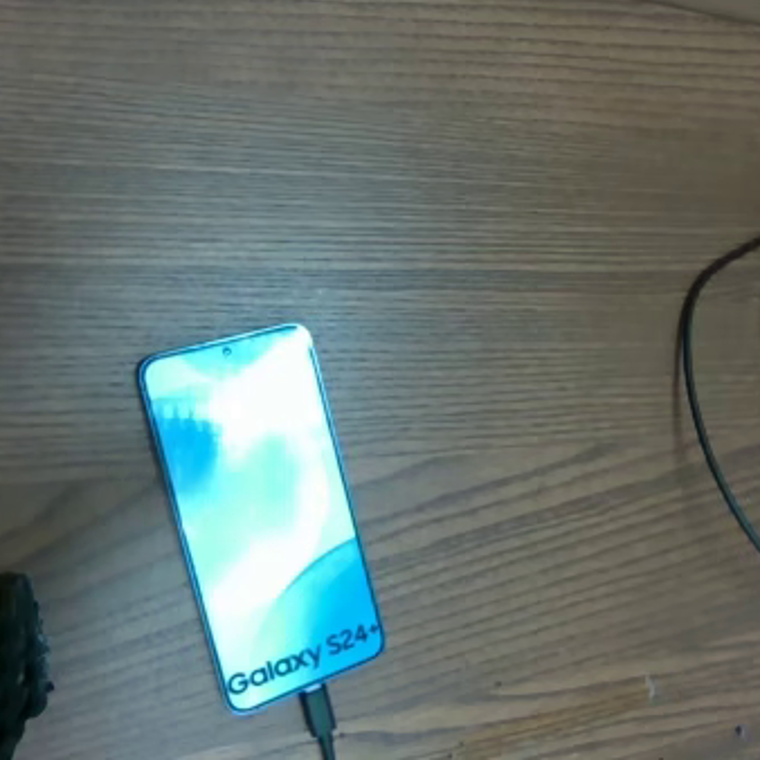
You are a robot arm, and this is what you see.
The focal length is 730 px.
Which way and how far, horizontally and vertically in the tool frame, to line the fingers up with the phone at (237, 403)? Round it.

It's 7 cm to the left and 8 cm down.

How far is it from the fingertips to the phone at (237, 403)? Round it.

Distance is 23 cm.

